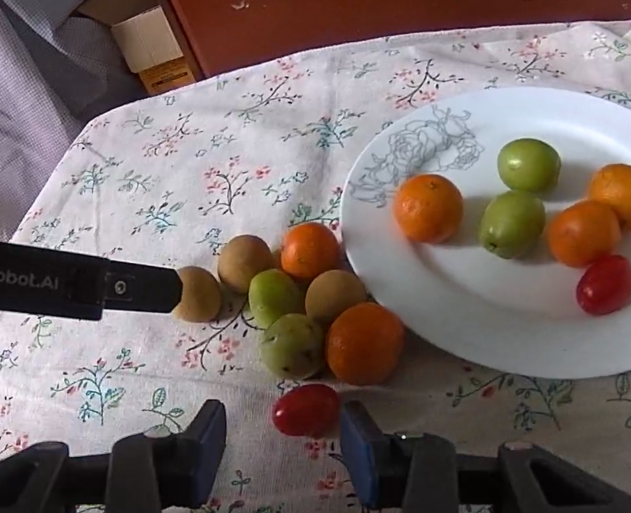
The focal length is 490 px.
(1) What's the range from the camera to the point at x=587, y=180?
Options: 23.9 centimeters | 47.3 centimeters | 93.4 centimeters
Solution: 23.9 centimeters
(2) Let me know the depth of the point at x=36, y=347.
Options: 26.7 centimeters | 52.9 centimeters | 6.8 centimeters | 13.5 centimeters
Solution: 26.7 centimeters
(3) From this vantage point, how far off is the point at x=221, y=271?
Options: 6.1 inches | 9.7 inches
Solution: 9.7 inches
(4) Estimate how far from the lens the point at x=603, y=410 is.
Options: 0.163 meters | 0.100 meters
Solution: 0.163 meters
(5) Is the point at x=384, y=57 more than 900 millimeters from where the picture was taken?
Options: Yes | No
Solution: No
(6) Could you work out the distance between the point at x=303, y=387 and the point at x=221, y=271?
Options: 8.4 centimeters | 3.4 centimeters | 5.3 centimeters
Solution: 8.4 centimeters
